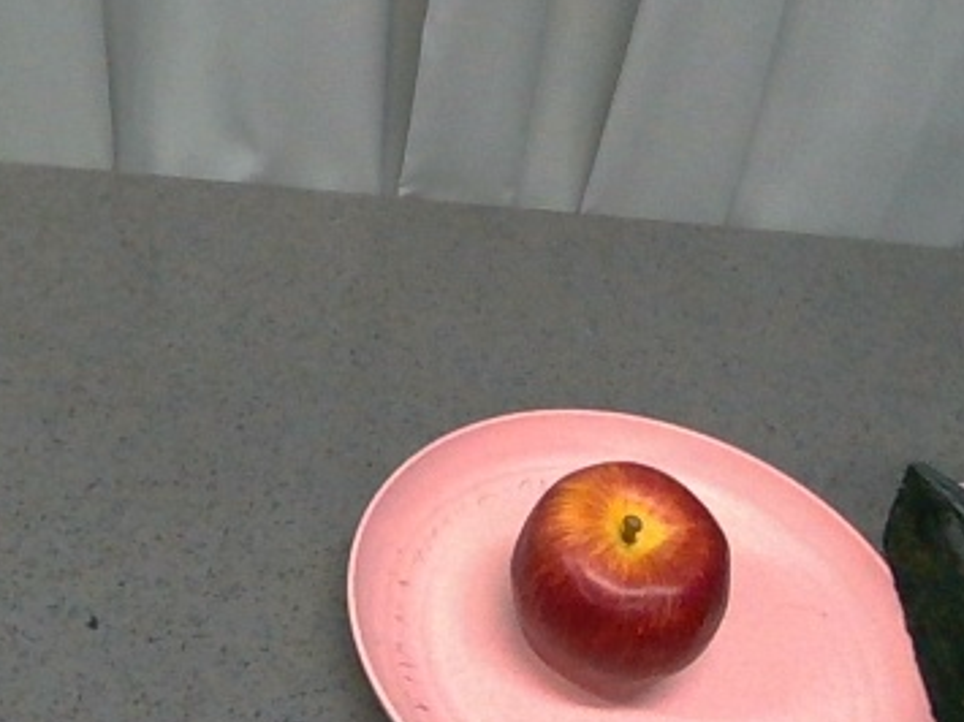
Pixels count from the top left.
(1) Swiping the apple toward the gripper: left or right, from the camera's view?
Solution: left
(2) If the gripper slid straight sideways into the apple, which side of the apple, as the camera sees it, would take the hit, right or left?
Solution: left
